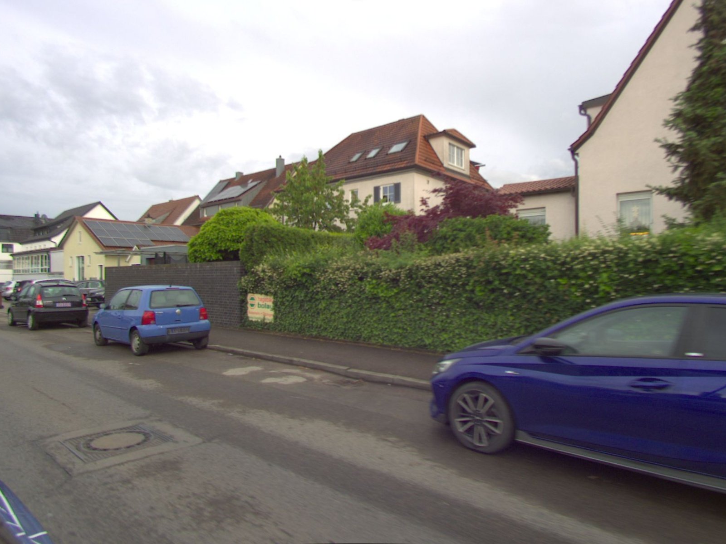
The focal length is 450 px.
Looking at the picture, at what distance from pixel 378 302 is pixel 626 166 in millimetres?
9523

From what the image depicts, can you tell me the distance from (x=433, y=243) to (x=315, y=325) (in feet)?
11.0

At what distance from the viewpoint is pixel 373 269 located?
9.56 metres

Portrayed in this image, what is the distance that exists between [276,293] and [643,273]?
27.0 ft

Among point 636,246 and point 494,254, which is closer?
point 636,246

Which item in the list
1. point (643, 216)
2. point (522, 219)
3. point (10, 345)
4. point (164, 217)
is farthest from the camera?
point (164, 217)

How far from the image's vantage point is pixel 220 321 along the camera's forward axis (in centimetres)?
1348

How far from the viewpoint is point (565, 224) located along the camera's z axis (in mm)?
15312

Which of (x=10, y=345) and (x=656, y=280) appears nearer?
(x=656, y=280)

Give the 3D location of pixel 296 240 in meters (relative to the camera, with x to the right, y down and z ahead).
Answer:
(-1.93, -0.90, 13.18)

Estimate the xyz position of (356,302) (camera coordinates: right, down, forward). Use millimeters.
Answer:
(-133, 647, 9944)

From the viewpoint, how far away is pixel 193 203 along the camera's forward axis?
57.3 meters

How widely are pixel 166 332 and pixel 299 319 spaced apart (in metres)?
3.08

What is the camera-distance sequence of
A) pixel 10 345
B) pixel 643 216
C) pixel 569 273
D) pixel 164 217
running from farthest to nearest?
pixel 164 217
pixel 643 216
pixel 10 345
pixel 569 273

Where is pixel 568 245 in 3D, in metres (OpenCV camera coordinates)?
(3.30, -0.42, 7.27)

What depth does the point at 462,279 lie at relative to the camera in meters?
8.34

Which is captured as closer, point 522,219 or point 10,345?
point 522,219

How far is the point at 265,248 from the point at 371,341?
4478mm

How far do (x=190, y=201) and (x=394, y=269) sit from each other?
5473 centimetres

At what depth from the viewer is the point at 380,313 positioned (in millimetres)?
9556

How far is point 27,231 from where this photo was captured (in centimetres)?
7506

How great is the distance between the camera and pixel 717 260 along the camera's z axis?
5.79m

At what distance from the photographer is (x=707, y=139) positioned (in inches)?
277
